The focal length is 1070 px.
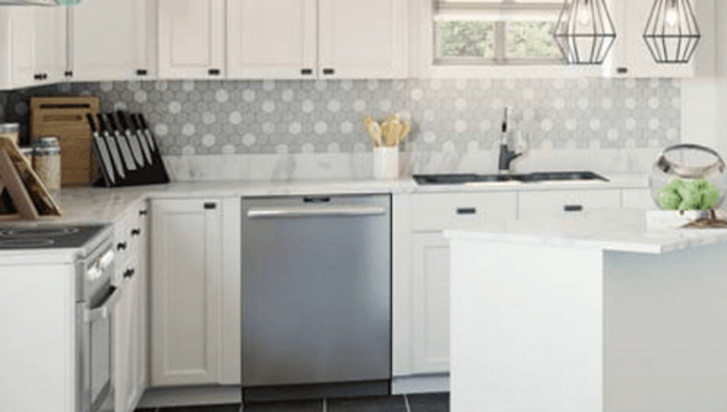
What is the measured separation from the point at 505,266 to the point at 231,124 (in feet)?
7.52

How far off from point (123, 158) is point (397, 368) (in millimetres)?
1657

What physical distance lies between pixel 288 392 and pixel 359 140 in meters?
1.39

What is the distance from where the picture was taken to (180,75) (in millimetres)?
5149

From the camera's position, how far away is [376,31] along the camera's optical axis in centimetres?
528

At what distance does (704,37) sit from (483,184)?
5.23 ft

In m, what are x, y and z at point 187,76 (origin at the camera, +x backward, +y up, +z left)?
(-5.15, 0.62, 0.85)

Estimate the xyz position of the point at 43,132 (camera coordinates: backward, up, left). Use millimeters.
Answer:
(-5198, 360, 1560)

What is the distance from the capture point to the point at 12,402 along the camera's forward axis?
125 inches

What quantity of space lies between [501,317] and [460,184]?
61.1 inches

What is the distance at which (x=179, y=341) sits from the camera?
4.93m

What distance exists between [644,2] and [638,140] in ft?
2.54

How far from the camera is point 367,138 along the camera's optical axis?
5617mm

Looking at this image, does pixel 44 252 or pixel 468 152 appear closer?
pixel 44 252

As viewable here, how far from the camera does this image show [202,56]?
516cm

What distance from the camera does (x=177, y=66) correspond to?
5145 mm

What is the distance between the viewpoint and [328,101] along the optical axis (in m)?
5.59

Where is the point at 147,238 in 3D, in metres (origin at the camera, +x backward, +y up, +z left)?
(-4.85, -0.15, 0.98)

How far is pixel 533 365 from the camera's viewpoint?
3588 mm

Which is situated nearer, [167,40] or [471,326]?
[471,326]

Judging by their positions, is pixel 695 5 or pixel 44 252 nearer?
pixel 44 252
